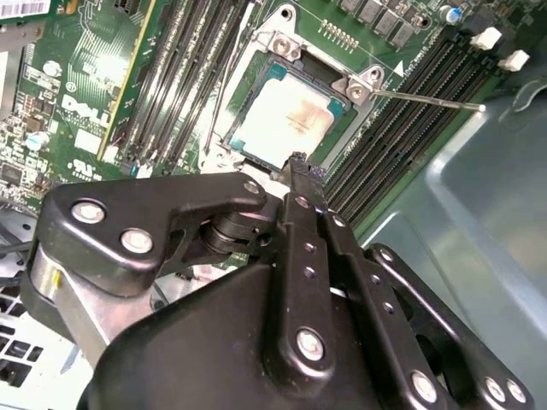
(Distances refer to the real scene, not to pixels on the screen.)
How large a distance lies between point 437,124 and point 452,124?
0.44 inches

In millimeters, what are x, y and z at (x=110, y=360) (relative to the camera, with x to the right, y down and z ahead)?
(-25, 24, 52)

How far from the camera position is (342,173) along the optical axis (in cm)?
21.0

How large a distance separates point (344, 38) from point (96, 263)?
158mm

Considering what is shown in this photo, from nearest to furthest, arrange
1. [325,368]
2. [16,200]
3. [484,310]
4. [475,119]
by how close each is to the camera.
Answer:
[325,368], [484,310], [475,119], [16,200]

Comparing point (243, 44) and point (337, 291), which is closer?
point (337, 291)

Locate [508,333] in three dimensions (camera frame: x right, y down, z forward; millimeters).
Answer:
(92, 50, 130)

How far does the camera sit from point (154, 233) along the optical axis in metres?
0.074

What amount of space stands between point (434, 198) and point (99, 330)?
0.185m

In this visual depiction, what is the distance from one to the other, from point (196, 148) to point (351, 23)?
0.107 m

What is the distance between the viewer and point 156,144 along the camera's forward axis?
196mm

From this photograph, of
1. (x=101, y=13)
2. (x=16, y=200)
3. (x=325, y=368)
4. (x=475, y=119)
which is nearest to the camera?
(x=325, y=368)

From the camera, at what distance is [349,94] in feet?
0.588

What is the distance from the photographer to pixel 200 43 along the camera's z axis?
0.168 metres

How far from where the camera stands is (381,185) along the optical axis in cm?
21.7

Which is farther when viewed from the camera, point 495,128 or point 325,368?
point 495,128

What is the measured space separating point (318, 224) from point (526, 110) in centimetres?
13.0

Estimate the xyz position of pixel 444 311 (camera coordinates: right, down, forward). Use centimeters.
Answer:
(5.3, 3.3, 10.3)

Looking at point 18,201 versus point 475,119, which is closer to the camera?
point 475,119

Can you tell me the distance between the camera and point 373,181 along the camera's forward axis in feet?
0.703

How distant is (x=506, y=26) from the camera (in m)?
0.167

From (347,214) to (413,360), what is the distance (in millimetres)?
161

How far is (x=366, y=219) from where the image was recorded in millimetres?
230
